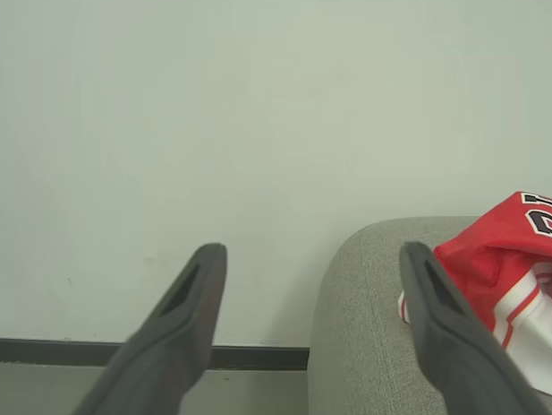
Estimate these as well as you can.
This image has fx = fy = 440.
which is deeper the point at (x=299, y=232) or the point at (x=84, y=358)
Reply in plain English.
The point at (x=84, y=358) is deeper.

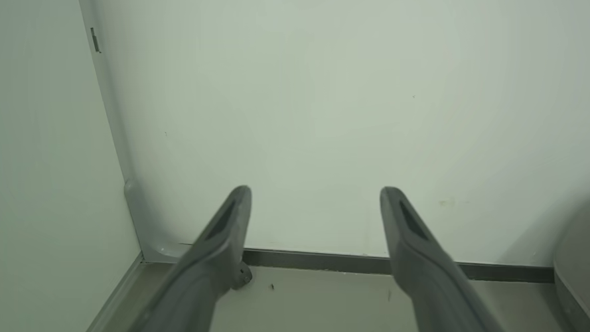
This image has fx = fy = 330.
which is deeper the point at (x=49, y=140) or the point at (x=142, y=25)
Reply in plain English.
The point at (x=142, y=25) is deeper.

